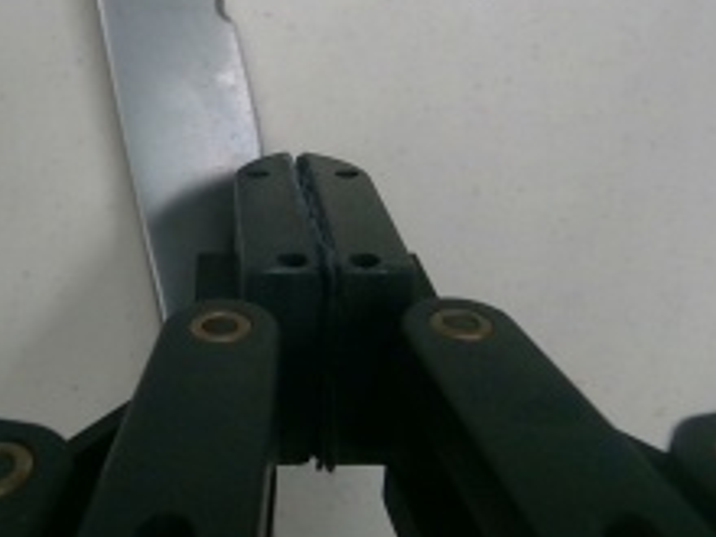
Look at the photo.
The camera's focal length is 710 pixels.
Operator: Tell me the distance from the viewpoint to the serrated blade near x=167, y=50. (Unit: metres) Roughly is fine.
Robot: 0.11
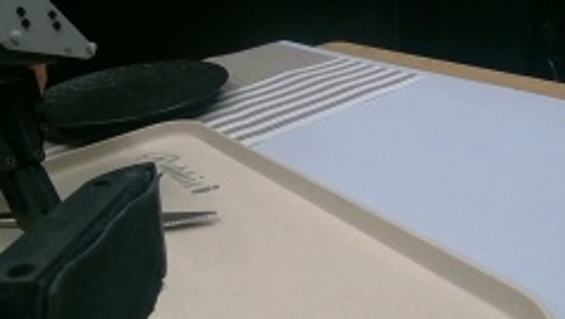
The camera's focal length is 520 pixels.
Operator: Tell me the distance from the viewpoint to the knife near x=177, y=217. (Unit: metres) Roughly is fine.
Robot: 0.34
